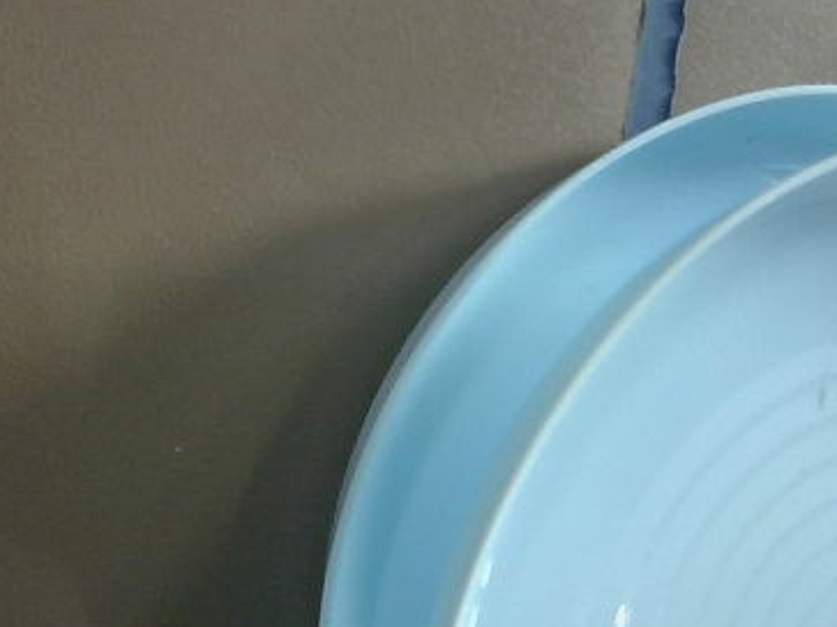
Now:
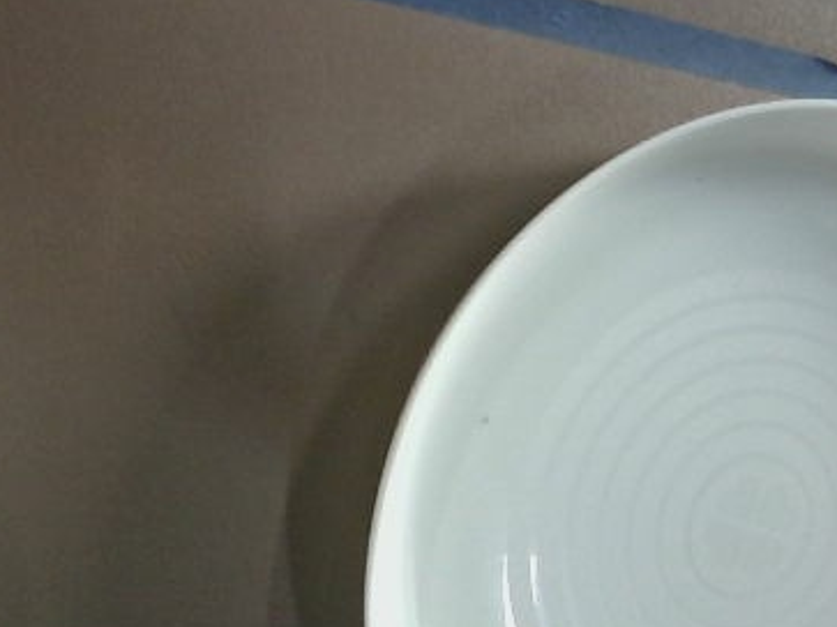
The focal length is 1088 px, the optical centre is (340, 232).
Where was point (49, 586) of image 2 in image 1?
out of view
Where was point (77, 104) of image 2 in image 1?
out of view
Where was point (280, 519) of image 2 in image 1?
out of view
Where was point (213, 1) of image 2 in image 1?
out of view
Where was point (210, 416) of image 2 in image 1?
out of view
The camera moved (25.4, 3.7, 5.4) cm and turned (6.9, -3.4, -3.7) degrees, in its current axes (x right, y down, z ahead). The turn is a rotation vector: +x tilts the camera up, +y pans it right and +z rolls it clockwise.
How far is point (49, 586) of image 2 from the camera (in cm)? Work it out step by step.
In image 1: out of view, so can't triangulate
Depth ≈ 18.8 cm
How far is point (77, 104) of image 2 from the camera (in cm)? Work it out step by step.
In image 1: out of view, so can't triangulate
Depth ≈ 18.4 cm
